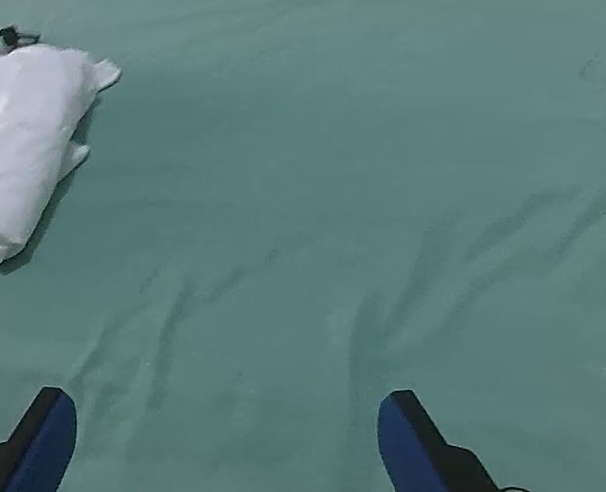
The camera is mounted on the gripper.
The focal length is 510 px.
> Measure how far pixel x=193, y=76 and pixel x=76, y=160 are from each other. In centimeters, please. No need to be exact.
about 11cm
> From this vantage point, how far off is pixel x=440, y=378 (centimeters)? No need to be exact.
about 22cm
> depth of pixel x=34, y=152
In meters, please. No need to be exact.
about 0.28m
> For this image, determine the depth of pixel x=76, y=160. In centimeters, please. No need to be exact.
about 32cm
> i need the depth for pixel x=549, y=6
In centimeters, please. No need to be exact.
about 40cm
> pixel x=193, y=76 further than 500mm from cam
no
